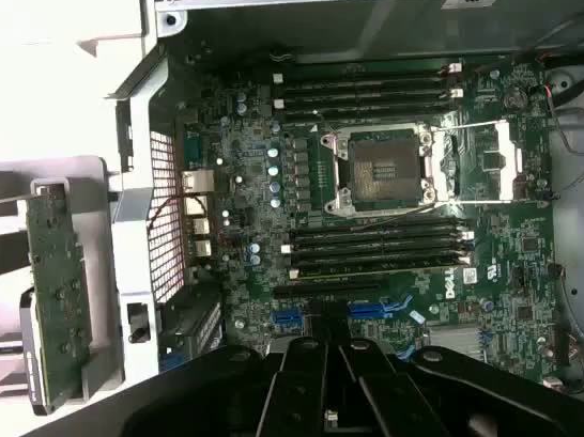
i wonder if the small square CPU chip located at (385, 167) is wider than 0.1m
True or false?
false
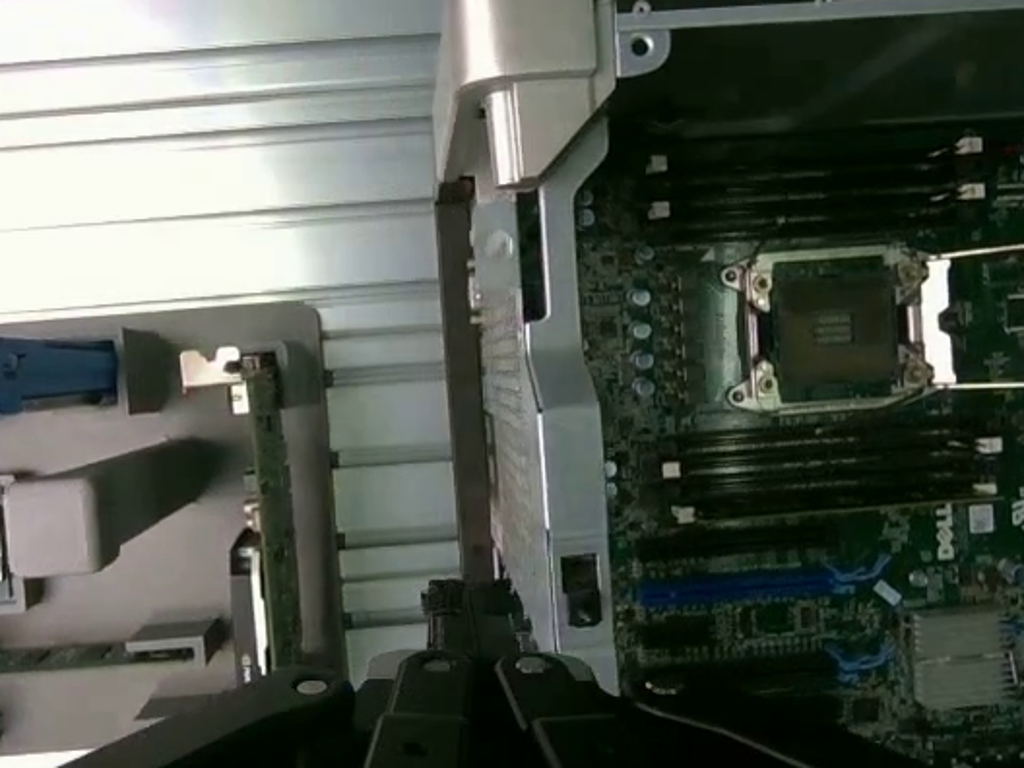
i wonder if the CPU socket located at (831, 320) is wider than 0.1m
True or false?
false
